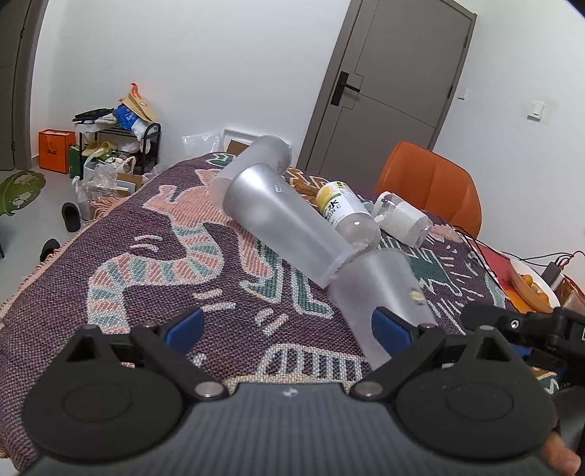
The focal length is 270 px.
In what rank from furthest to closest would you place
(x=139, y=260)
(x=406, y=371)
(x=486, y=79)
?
(x=486, y=79), (x=139, y=260), (x=406, y=371)

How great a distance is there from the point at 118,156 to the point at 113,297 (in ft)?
5.29

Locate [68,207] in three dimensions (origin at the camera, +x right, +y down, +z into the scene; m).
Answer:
(-1.287, -0.223, 1.203)

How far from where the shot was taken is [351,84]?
1.46 metres

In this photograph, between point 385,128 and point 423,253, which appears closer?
point 423,253

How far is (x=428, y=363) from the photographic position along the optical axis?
0.07m

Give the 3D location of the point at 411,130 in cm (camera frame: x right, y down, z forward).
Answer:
(79.8, -74.4, 153.2)

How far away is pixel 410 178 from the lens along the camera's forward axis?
2.853 feet

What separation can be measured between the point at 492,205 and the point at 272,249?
118.2 centimetres

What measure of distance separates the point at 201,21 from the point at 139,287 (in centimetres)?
186.3

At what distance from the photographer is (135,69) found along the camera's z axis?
1.38 m

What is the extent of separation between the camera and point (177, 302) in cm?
21.5

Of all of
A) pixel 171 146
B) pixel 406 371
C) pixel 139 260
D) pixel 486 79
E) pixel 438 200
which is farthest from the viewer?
pixel 171 146

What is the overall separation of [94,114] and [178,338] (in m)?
2.01

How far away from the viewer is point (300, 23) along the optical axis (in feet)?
4.23

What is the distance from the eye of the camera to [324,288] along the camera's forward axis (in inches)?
11.11

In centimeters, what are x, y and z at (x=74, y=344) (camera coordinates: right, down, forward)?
(-7.4, 3.4, 6.8)

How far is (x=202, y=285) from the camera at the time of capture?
0.24 meters

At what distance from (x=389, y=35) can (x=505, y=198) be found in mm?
1200

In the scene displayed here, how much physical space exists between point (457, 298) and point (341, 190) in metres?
0.24

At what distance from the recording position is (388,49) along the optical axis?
1.30 m

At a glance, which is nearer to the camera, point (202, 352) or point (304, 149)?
point (202, 352)

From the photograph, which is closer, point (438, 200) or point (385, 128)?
point (438, 200)
